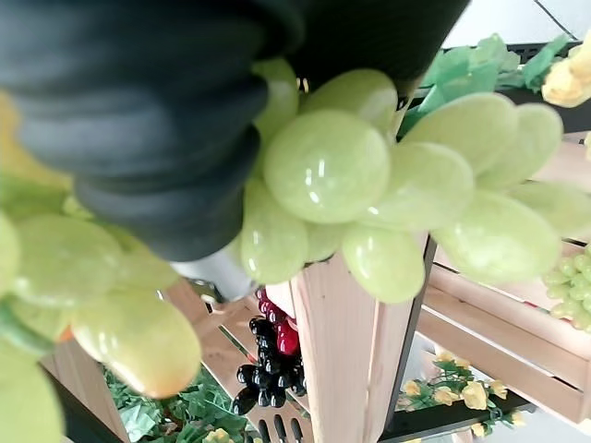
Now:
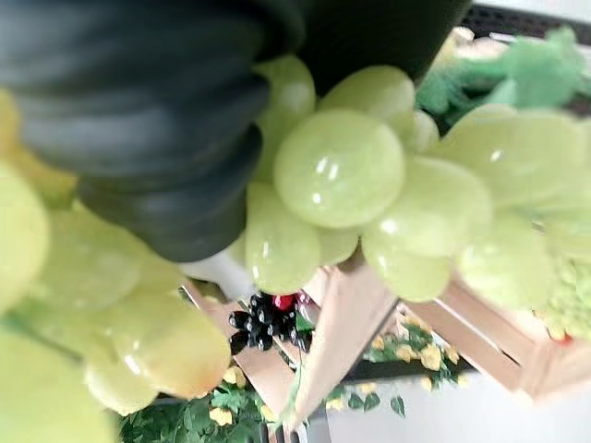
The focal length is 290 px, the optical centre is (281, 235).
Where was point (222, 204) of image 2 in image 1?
on the gripper
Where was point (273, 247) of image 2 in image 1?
moved
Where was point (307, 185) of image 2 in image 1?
moved
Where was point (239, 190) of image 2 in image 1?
on the gripper
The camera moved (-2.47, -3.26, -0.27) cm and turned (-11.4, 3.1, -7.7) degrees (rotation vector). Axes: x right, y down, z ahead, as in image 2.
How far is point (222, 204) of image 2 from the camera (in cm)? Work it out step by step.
Match in image 1: it moves with the camera, so can't triangulate
Estimated depth ≈ 6.2 cm
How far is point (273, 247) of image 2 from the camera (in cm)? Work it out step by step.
Match in image 1: it moved, so can't triangulate
Estimated depth ≈ 7.6 cm
